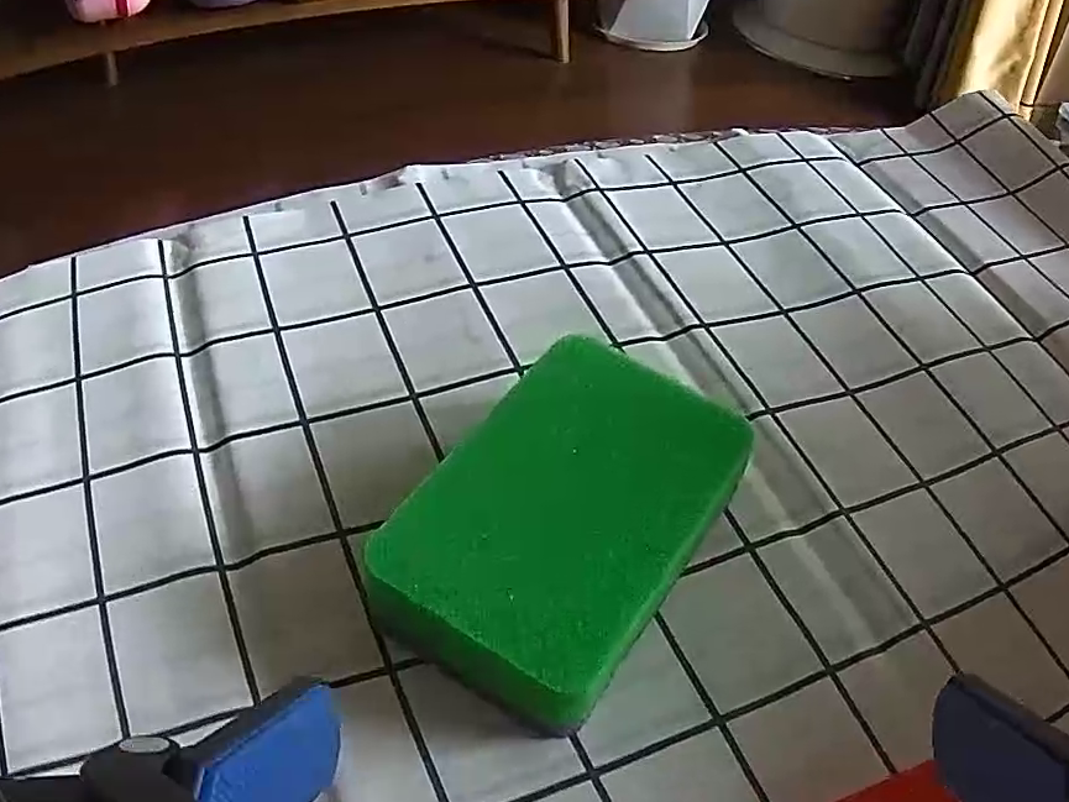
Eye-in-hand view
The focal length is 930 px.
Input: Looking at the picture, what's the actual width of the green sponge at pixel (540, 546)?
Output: 7.1 cm.
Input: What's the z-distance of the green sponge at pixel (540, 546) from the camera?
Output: 24.0 cm.
